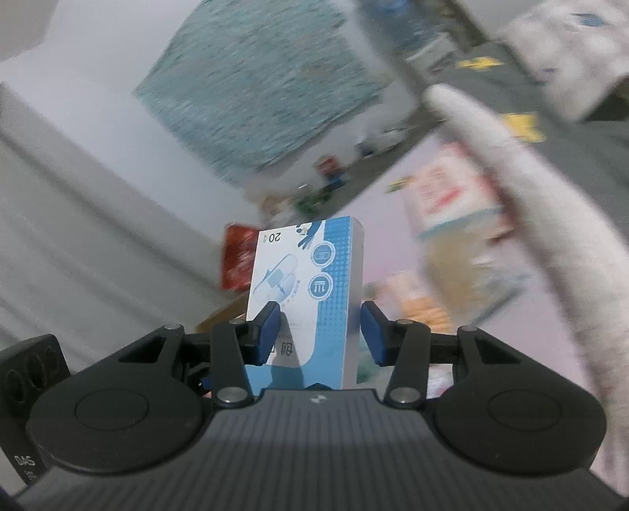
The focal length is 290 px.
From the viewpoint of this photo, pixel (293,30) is 1243 millimetres away.
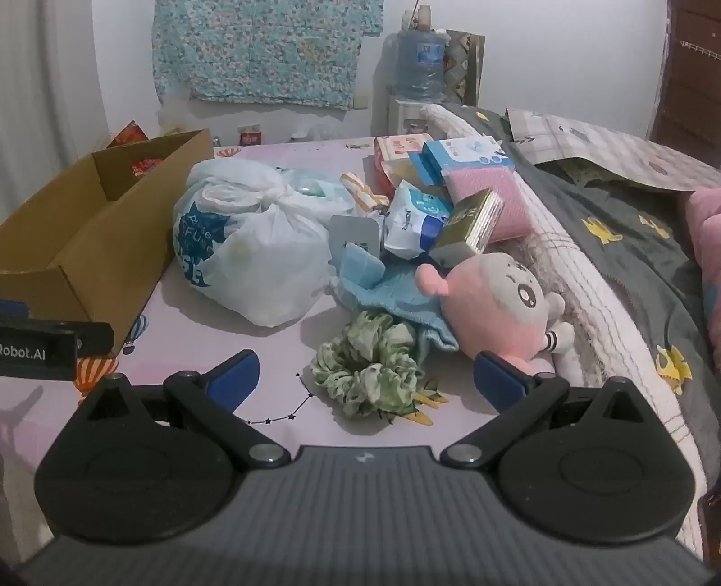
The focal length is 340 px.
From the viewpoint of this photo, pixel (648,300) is 286 millimetres away.
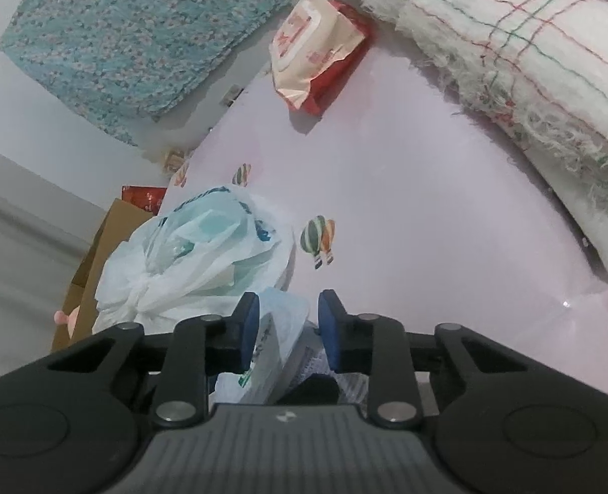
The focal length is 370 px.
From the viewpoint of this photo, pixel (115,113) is 1554 millimetres away.
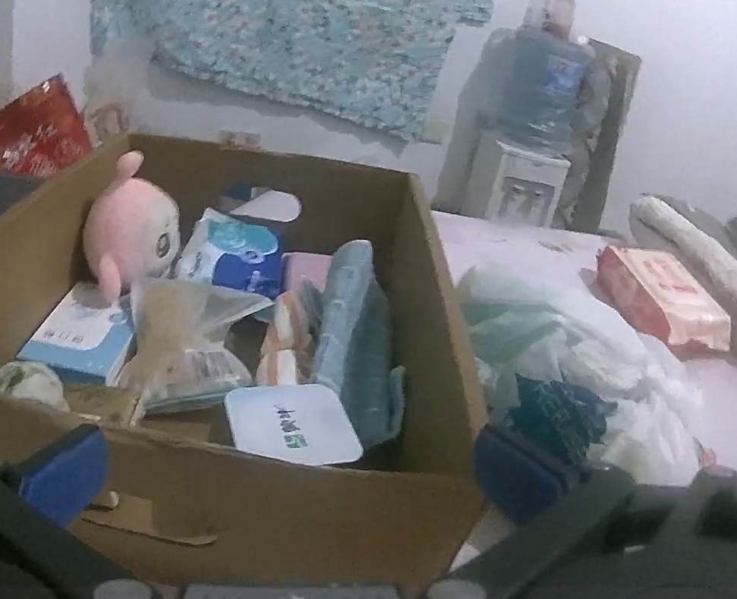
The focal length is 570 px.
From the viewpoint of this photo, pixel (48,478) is 94 millimetres away.
